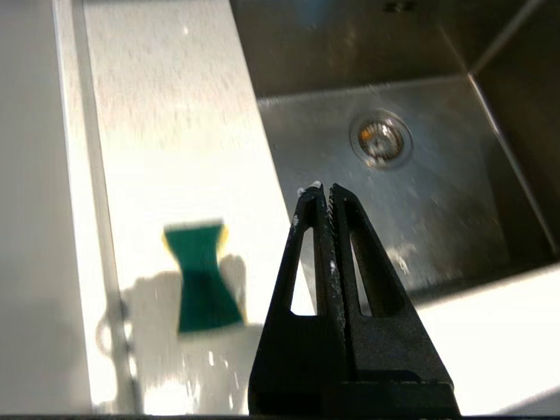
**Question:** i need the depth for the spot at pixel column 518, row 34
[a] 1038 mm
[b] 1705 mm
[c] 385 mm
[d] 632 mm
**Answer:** d

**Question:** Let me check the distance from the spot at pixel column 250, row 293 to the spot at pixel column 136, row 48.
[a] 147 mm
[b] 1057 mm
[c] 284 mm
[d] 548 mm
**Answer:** c

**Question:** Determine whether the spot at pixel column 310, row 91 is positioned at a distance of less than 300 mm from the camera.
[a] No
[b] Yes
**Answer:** a

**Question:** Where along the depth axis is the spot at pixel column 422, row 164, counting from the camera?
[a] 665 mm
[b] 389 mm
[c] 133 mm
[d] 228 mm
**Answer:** a

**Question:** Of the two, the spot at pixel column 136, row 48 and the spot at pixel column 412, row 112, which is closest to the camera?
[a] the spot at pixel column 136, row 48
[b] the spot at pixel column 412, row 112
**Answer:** a

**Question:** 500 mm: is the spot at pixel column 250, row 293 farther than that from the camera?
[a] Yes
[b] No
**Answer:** b

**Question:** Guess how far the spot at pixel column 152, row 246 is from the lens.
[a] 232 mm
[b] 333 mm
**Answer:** b

